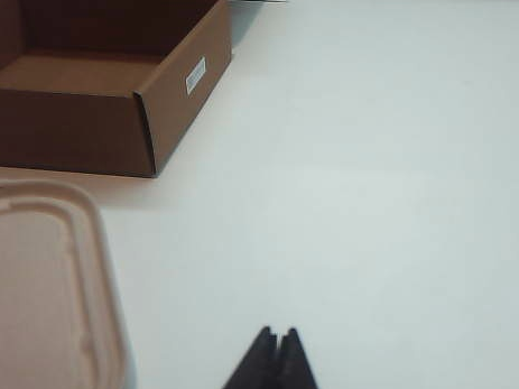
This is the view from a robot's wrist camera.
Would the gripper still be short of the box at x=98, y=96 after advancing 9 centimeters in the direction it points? yes
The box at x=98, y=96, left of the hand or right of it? Left!
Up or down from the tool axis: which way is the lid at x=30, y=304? Shift down.
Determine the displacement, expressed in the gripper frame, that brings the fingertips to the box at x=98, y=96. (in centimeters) You'd move 13.3 centimeters to the left, 5.1 centimeters down and 21.3 centimeters forward.
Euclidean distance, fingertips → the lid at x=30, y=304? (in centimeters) That's about 21.4 centimeters.
